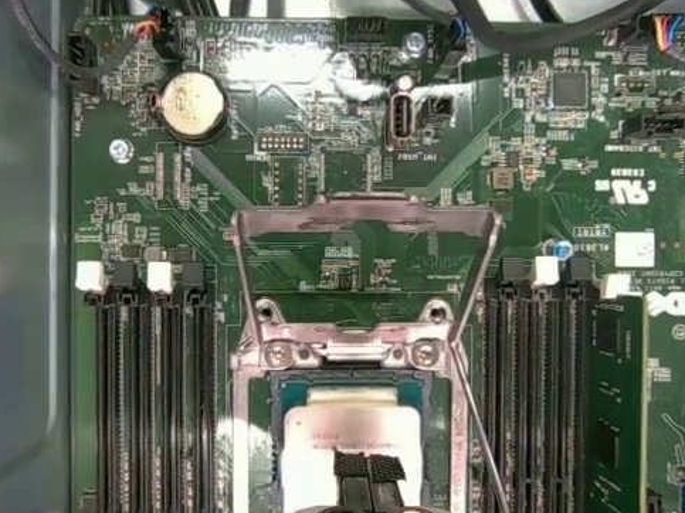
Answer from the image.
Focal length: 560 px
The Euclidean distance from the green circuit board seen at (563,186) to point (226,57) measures 11.9 centimeters.
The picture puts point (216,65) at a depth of 18.3 centimeters.
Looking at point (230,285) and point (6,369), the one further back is point (230,285).
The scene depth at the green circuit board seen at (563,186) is 18.7 centimeters.
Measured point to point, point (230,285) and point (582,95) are 13.2 centimeters apart.
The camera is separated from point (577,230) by 18.7 centimeters.
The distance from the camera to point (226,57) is 18.3 centimeters.
